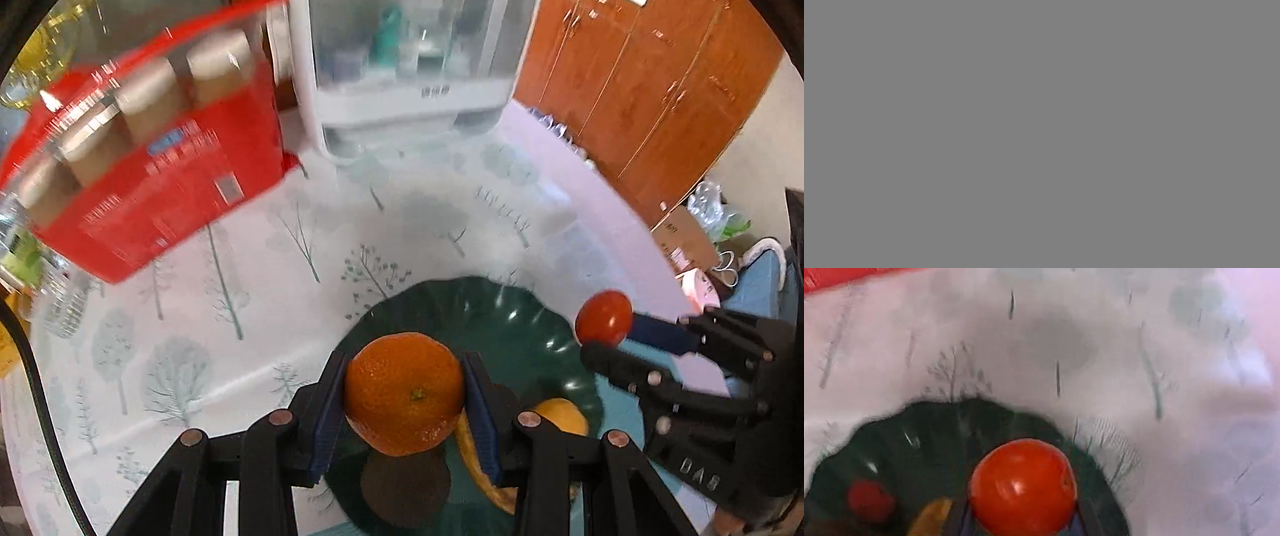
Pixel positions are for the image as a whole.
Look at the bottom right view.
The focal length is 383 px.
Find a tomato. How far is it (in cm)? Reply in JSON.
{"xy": [1023, 489], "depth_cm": 10.9}
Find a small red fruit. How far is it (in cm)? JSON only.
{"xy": [871, 499], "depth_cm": 23.9}
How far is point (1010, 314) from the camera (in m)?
0.347
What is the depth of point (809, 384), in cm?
33.6
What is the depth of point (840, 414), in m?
0.314
